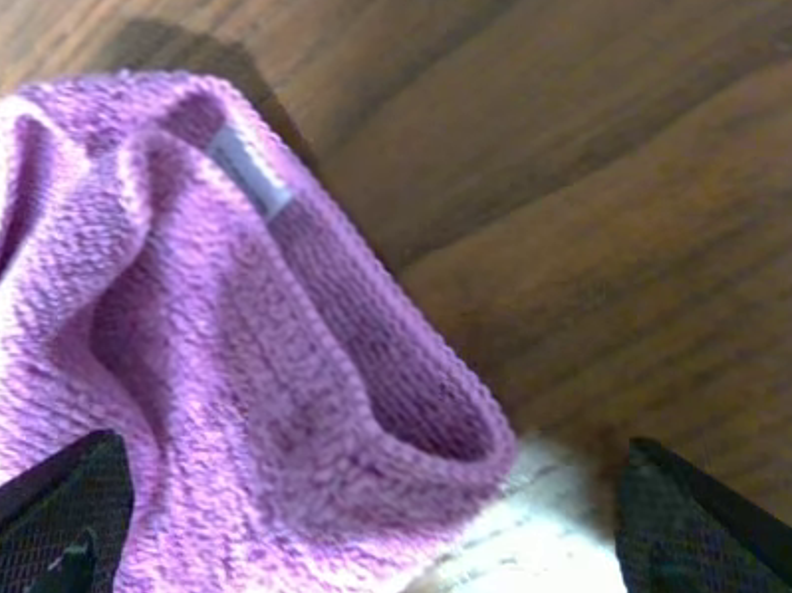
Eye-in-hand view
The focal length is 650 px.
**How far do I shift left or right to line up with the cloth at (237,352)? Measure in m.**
Left: 0.022 meters.

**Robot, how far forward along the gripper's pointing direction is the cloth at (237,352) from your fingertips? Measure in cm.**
1.8 centimeters.

